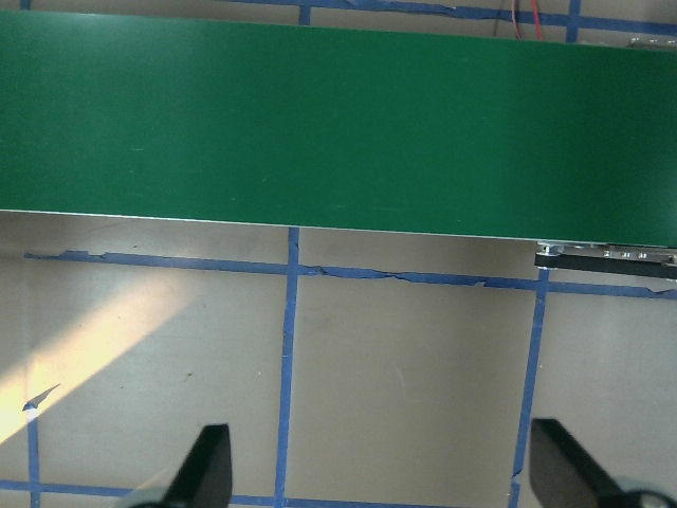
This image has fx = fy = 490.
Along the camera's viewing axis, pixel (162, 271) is 18.1 in out.
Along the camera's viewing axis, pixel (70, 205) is 14.9 in out.
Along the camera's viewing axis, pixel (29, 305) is 18.2 in out.
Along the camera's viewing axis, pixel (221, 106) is 14.5 in out.
